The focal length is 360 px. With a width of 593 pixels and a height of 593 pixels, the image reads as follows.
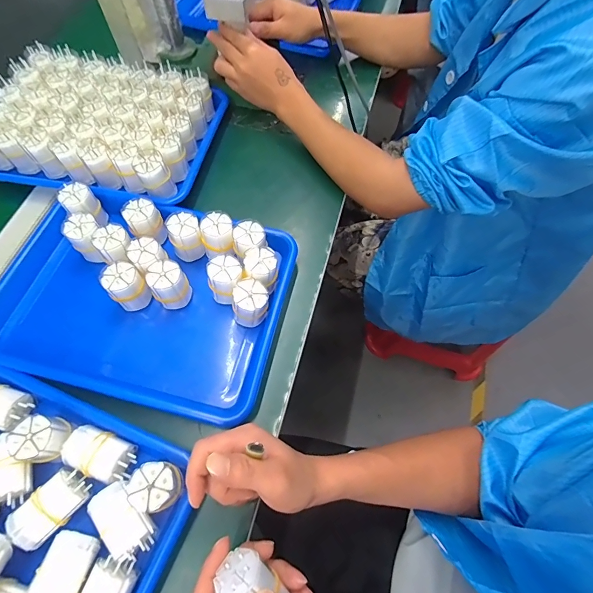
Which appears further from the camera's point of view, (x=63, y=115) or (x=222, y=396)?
(x=63, y=115)

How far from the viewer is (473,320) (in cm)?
77.9

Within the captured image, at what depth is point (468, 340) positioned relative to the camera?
881 millimetres

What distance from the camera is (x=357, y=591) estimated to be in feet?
1.45

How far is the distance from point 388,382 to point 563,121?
953mm

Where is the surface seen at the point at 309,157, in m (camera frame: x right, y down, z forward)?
(0.020, -0.215, 0.559)

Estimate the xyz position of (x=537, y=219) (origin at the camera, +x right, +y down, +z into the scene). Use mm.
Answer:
(358, -114, 538)

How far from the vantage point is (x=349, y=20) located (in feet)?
2.12

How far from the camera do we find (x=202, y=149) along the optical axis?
1.752 feet

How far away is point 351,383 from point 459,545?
2.425 feet

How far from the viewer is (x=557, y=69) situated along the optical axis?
1.040ft

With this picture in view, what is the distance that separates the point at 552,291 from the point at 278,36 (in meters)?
0.67

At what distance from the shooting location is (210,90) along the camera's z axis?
1.829 feet

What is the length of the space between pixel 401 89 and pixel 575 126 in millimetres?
1443

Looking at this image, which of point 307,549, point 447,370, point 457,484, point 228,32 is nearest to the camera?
point 457,484

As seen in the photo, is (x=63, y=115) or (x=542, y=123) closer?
(x=542, y=123)

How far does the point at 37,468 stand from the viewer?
1.168 feet

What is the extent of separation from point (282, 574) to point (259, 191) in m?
0.46

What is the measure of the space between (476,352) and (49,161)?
1099mm

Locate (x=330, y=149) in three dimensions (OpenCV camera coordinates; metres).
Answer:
(0.047, -0.207, 0.511)

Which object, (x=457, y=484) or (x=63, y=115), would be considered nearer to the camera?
(x=457, y=484)

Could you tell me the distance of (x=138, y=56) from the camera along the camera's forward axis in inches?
24.27

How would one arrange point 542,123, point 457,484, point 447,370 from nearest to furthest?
point 542,123
point 457,484
point 447,370
